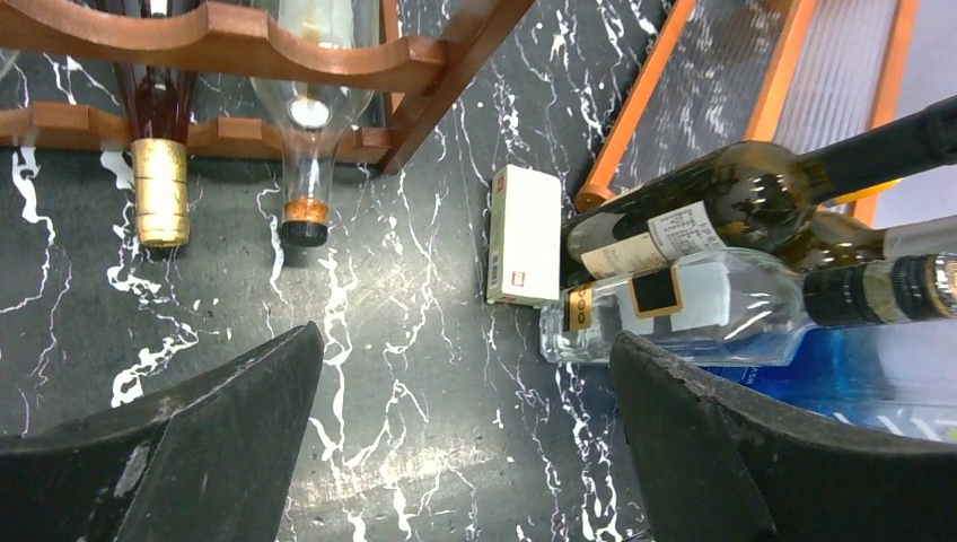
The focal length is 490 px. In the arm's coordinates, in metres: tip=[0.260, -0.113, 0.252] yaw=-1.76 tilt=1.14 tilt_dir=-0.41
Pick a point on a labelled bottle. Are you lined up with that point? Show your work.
Labelled bottle: pixel (736, 200)
Going straight down, the gripper lands at: (328, 359)
Offset right in the picture: about 0.195 m
Offset up in the picture: about 0.090 m
Picture right, in the arm's axes = (cos(yaw), sin(yaw)) = (cos(-1.76), sin(-1.76)) = (-0.188, -0.982)
Picture up, in the arm's axes = (-sin(yaw), cos(yaw)) = (0.982, -0.188)
Move = offset right * picture right + offset up * picture up = 0.195 * (-0.188, -0.982) + 0.090 * (0.982, -0.188) = (0.052, -0.208) m
Goal = tip + move = (0.260, -0.113) + (0.052, -0.208) = (0.312, -0.321) m
Distance to move = sqrt(0.052^2 + (-0.208)^2) = 0.214 m
Lined up (within 0.02 m)? 0.214 >= 0.02, so no
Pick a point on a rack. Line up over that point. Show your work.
Rack: pixel (420, 68)
Going straight down, the gripper lands at: (328, 359)
Offset right in the picture: about 0.014 m
Offset up in the picture: about 0.152 m
Picture right, in the arm's axes = (cos(yaw), sin(yaw)) = (cos(-1.76), sin(-1.76)) = (-0.188, -0.982)
Picture up, in the arm's axes = (-sin(yaw), cos(yaw)) = (0.982, -0.188)
Move = offset right * picture right + offset up * picture up = 0.014 * (-0.188, -0.982) + 0.152 * (0.982, -0.188) = (0.147, -0.042) m
Goal = tip + move = (0.260, -0.113) + (0.147, -0.042) = (0.407, -0.155) m
Distance to move = sqrt(0.147^2 + (-0.042)^2) = 0.153 m
Lined up to begin with (within 0.02 m)? 0.153 >= 0.02, so no
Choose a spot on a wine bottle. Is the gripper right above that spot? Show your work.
Wine bottle: pixel (722, 307)
Going straight down, the gripper lands at: (328, 359)
Offset right in the picture: about 0.183 m
Offset up in the picture: about 0.027 m
Picture right, in the arm's axes = (cos(yaw), sin(yaw)) = (cos(-1.76), sin(-1.76)) = (-0.188, -0.982)
Picture up, in the arm's axes = (-sin(yaw), cos(yaw)) = (0.982, -0.188)
Move = offset right * picture right + offset up * picture up = 0.183 * (-0.188, -0.982) + 0.027 * (0.982, -0.188) = (-0.008, -0.185) m
Goal = tip + move = (0.260, -0.113) + (-0.008, -0.185) = (0.252, -0.298) m
Distance to move = sqrt((-0.008)^2 + (-0.185)^2) = 0.185 m
Lined up (within 0.02 m)? 0.185 >= 0.02, so no
